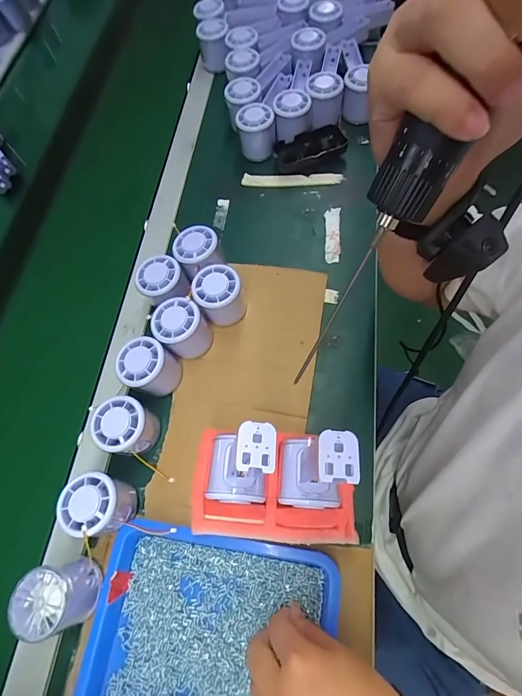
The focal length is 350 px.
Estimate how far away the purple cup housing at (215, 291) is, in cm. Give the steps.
Opposite edges: (219, 264), (219, 326)
Actual size ≈ 7.7 cm
Apparent size = 326 − 264 = 62 px
Distance from the camera = focal length × actual size / apparent size = 350 × 7.7 / 62 = 43.5 cm
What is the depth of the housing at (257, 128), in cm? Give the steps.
Opposite edges: (254, 102), (256, 162)
Actual size ≈ 9.3 cm
Apparent size = √((256 − 254)² + (162 − 102)²) = 60 px
Distance from the camera = focal length × actual size / apparent size = 350 × 9.3 / 60 = 54.3 cm
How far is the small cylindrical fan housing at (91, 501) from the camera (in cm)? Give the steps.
Opposite edges: (56, 506), (137, 506)
Actual size ≈ 8.4 cm
Apparent size = 137 − 56 = 81 px
Distance from the camera = focal length × actual size / apparent size = 350 × 8.4 / 81 = 36.3 cm
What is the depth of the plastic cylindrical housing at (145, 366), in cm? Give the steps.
Opposite edges: (115, 367), (182, 367)
Actual size ≈ 7.9 cm
Apparent size = 182 − 115 = 67 px
Distance from the camera = focal length × actual size / apparent size = 350 × 7.9 / 67 = 41.3 cm
